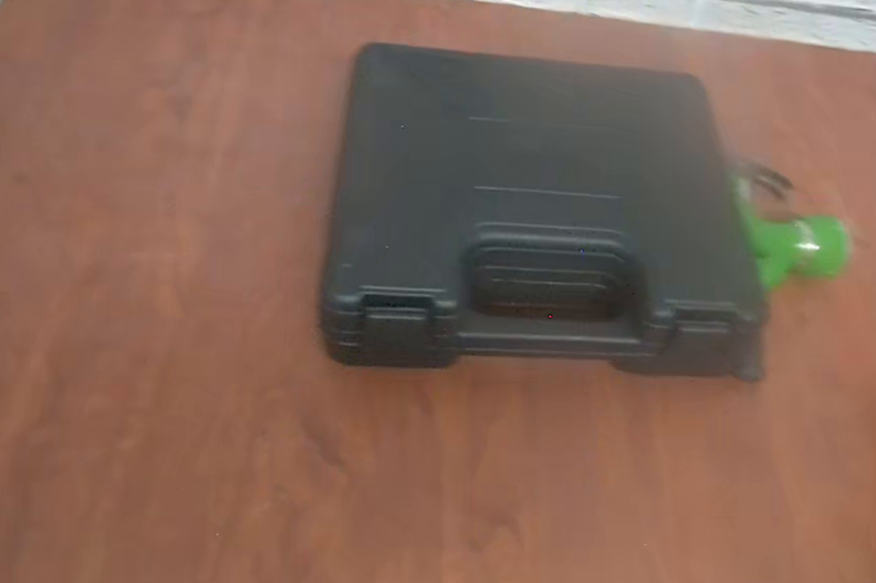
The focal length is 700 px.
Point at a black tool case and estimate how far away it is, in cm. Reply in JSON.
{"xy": [536, 221], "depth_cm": 37.0}
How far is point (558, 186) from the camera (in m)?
0.386
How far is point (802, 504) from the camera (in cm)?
37.1
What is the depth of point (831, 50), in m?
0.625
